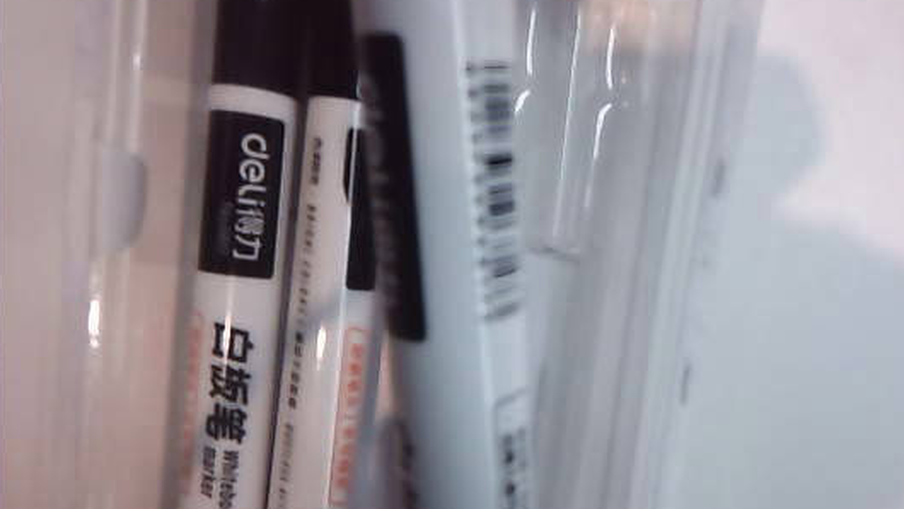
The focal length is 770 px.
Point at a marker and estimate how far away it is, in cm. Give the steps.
Location: (234, 327)
Edge pixels: (192, 317), (278, 323)
Span in the image = √((278 - 192)² + (323 - 317)²) = 86 px
Actual span ≈ 1.5 cm
Distance from the camera = focal length × actual span / span in the image = 770 × 1.5 / 86 = 13.4 cm
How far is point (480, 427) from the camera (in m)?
0.071
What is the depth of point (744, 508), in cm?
16.3
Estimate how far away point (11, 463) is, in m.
0.155
